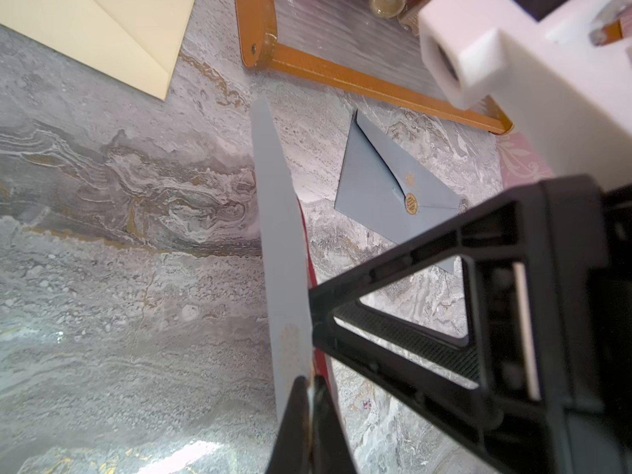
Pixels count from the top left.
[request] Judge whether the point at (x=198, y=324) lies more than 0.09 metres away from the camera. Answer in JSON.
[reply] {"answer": true}
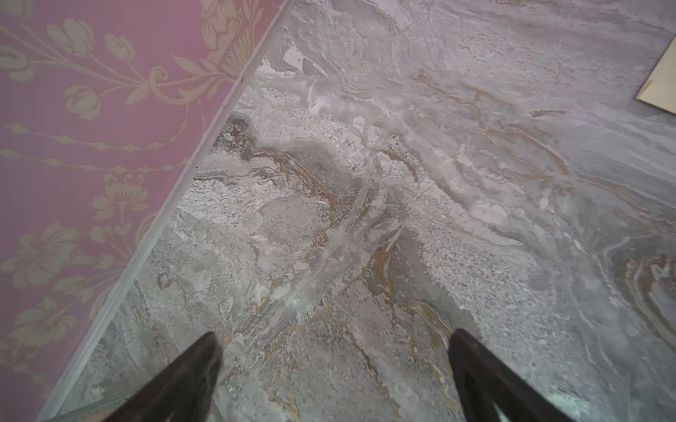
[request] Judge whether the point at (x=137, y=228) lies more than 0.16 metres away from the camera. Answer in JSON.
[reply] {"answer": true}
